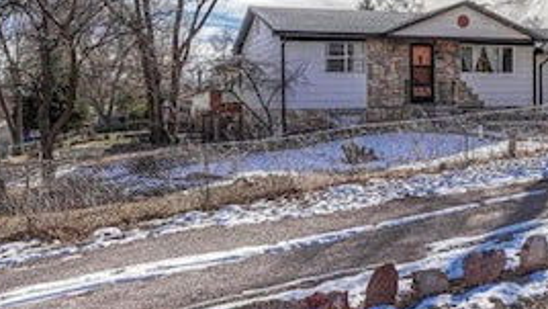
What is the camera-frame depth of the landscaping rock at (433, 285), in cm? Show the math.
Edge pixels: (411, 285), (450, 285)
True size parallel to the image plane ≈ 29.7 cm
Size in the image = 450 − 411 = 39 px
Focal length ≈ 620 px
Distance = focal length × true size ÷ size in the image = 620 × 29.7 ÷ 39 = 472.2 cm
